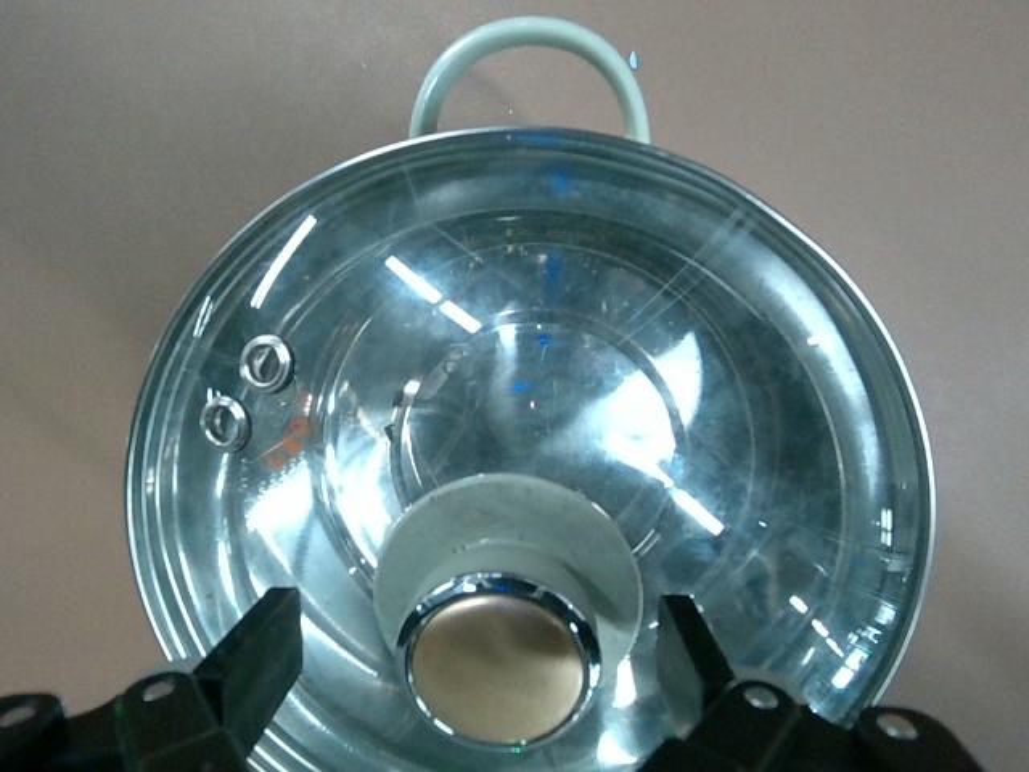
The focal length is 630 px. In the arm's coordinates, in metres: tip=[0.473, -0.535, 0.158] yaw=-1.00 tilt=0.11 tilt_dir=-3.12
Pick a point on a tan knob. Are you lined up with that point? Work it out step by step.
Tan knob: at (494, 657)
Going straight down, the gripper lands at: (480, 628)
Gap right in the picture ≈ 0.007 m
Gap up in the picture ≈ 0.011 m, after correcting for the viewing angle (in raw pixels, the point is below the landing spot)
Picture right, in the arm's axes = (cos(yaw), sin(yaw)) = (cos(-1.00), sin(-1.00)) = (0.540, -0.841)
Picture up, in the arm's axes = (-sin(yaw), cos(yaw)) = (0.841, 0.540)
Move = gap right × picture right + gap up × picture up = 0.007 × (0.540, -0.841) + 0.011 × (0.841, 0.540) = (0.013, 0.000) m
Target = tip + move = (0.473, -0.535) + (0.013, 0.000) = (0.486, -0.535) m
Length of the move = √(0.013² + 0.000²) = 0.013 m
Lined up (within 0.02 m)? 0.013 < 0.02, so yes
